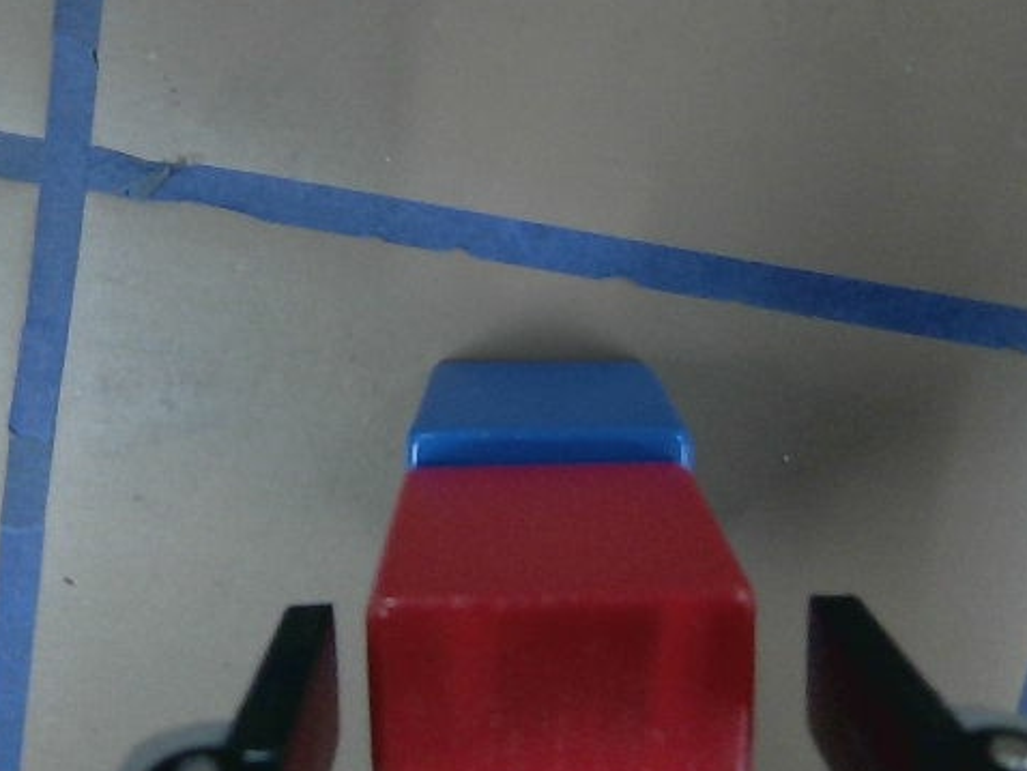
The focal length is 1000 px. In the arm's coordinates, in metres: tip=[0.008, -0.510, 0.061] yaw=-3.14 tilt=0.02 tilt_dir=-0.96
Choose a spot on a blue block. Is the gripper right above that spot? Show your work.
Blue block: at (551, 415)
Going straight down, the gripper lands at: (567, 640)
Error right in the picture ≈ -0.002 m
Error up in the picture ≈ 0.031 m
Picture right, in the arm's axes = (cos(yaw), sin(yaw)) = (cos(-3.14), sin(-3.14)) = (-1.000, -0.002)
Picture up, in the arm's axes = (-sin(yaw), cos(yaw)) = (0.002, -1.000)
Move = error right × picture right + error up × picture up = -0.002 × (-1.000, -0.002) + 0.031 × (0.002, -1.000) = (0.002, -0.031) m
Goal = tip + move = (0.008, -0.510) + (0.002, -0.031) = (0.010, -0.541) m
Length of the move = √(0.002² + (-0.031)²) = 0.031 m
Lined up (within 0.02 m)? 0.031 ≥ 0.02, so no
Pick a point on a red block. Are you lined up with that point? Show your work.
Red block: at (559, 623)
Going straight down, the gripper lands at: (567, 640)
Error right in the picture ≈ -0.003 m
Error up in the picture ≈ 0.016 m
Picture right, in the arm's axes = (cos(yaw), sin(yaw)) = (cos(-3.14), sin(-3.14)) = (-1.000, -0.002)
Picture up, in the arm's axes = (-sin(yaw), cos(yaw)) = (0.002, -1.000)
Move = error right × picture right + error up × picture up = -0.003 × (-1.000, -0.002) + 0.016 × (0.002, -1.000) = (0.003, -0.016) m
Goal = tip + move = (0.008, -0.510) + (0.003, -0.016) = (0.011, -0.526) m
Length of the move = √(0.003² + (-0.016)²) = 0.016 m
Lined up (within 0.02 m)? 0.016 < 0.02, so yes
